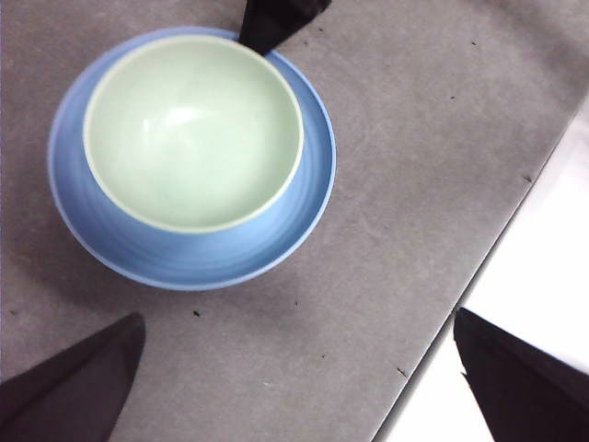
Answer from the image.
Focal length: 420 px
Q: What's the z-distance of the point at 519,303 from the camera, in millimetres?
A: 345mm
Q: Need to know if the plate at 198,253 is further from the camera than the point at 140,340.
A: yes
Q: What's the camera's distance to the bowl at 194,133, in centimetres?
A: 31.4cm
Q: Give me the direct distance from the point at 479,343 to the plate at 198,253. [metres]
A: 0.224m
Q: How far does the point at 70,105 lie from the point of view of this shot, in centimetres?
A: 28.8cm
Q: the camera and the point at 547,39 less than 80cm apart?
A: yes
